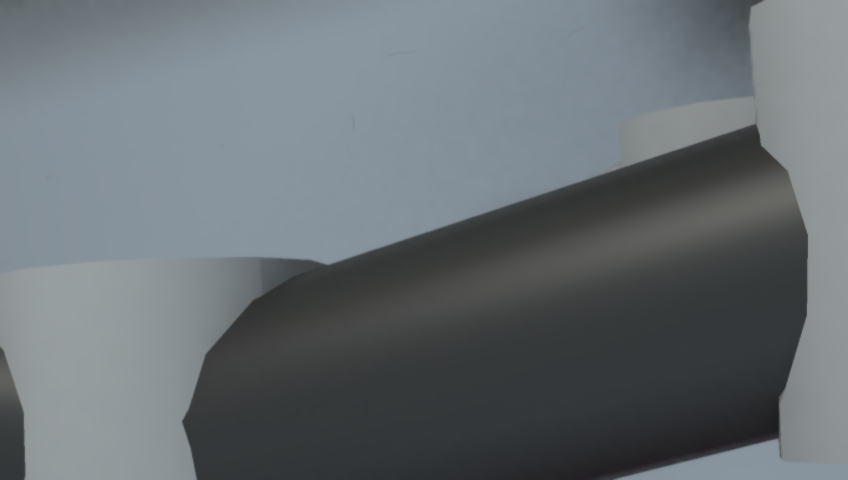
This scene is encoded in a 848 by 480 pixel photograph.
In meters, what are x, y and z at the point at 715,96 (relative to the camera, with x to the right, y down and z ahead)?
(0.139, -0.069, 0.797)

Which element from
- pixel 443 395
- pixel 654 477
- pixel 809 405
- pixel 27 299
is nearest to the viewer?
pixel 809 405

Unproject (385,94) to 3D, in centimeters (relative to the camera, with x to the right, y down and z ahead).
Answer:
(-1.8, -6.9, 79.0)

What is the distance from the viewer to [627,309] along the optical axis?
0.422 m

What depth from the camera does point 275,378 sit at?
1.531ft

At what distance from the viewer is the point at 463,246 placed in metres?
0.458

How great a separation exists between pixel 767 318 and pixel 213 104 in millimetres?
428

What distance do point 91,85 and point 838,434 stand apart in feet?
1.578

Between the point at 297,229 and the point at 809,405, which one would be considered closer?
the point at 809,405

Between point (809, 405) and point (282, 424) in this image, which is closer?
point (809, 405)

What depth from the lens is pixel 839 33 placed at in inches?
15.58

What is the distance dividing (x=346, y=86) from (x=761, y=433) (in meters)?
0.397

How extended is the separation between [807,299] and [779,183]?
30 millimetres

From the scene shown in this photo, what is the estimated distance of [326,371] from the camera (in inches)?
18.07

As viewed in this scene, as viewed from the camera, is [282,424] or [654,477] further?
[654,477]

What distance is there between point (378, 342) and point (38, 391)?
0.106 metres

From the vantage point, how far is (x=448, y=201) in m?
0.786

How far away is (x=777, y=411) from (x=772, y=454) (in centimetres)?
37.0

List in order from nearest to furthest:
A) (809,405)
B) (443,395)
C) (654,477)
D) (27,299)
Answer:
(809,405)
(443,395)
(27,299)
(654,477)

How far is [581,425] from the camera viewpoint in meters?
0.436

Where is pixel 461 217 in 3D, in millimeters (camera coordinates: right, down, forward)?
(18, -11, 786)

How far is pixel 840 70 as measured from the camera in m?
0.395

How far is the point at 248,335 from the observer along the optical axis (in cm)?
47.8
